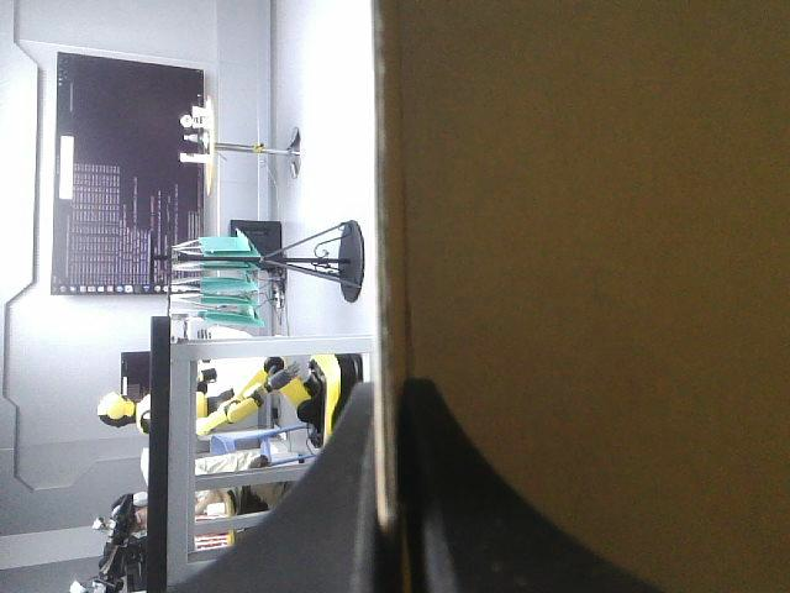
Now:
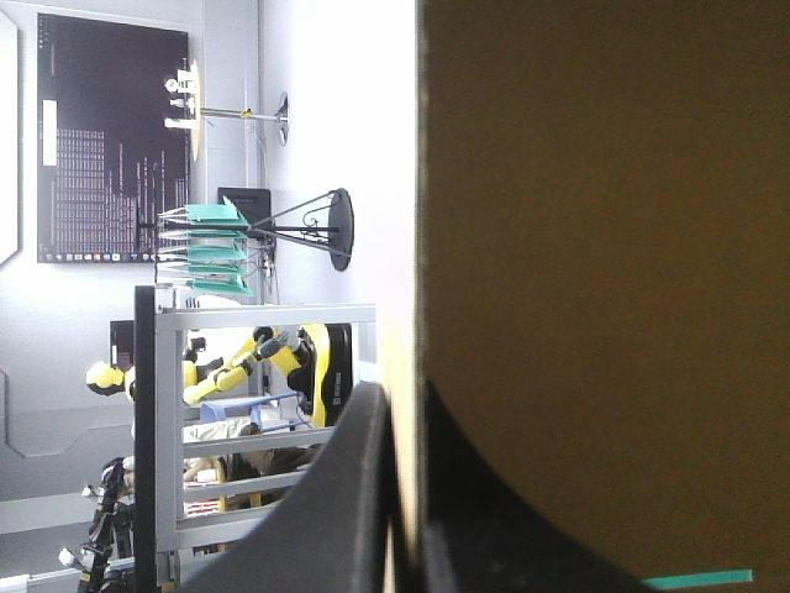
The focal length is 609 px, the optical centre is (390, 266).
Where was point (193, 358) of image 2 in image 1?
[203, 390]
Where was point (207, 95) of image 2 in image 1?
[221, 130]
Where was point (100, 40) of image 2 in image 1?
[118, 78]
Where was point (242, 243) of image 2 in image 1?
[254, 275]
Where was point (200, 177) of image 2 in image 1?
[213, 210]
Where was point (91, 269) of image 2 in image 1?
[104, 301]
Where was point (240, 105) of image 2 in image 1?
[252, 140]
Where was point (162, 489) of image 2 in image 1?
[174, 520]
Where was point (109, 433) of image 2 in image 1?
[118, 465]
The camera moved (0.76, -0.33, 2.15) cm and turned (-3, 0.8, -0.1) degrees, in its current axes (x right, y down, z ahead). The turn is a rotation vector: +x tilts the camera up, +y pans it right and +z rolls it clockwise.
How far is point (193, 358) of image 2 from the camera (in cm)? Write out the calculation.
Same point in image 1: (203, 390)
Lens distortion: small
With the camera's turn undone = (203, 390) rotated by (3, -0.8, 0.1) degrees = (195, 357)
Disparity in x = 195 - 193 = 2 px, too small to triangulate
Estimated depth ≈ 391.7 cm
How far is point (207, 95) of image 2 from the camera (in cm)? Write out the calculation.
Same point in image 1: (221, 130)
Lens distortion: small
With the camera's turn undone = (221, 130) rotated by (3, -0.8, 0.1) degrees = (210, 95)
Disparity in x = 210 - 207 = 3 px, too small to triangulate
Estimated depth ≈ 523.6 cm
